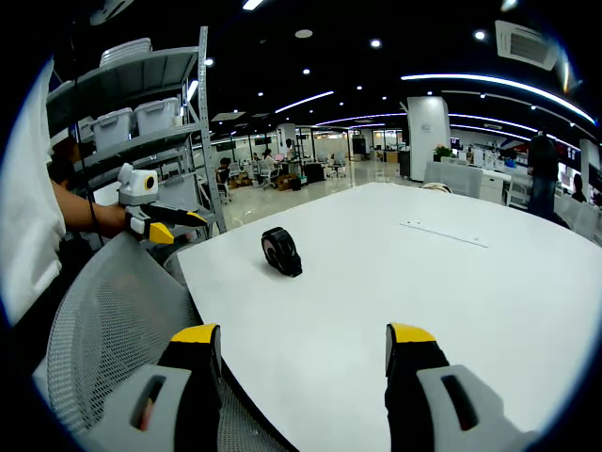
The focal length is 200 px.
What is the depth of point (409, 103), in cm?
398.7
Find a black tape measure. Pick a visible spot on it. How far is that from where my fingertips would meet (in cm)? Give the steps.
Where the fingertips would meet: pixel (310, 323), depth ~ 12.5 cm
Black tape measure: pixel (278, 247), depth ~ 38.6 cm
Forward = object depth - fingertip depth = 38.6 - 12.5 = 26.1 cm
Right of the fingertips ~ -5.4 cm
Down from the fingertips ~ -3.3 cm
Distance = sqrt(forward**2 + right**2 + down**2) = sqrt(26.1**2 + (-5.4)**2 + (-3.3)**2) = 26.9 cm
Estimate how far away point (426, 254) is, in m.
0.413
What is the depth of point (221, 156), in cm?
532.4
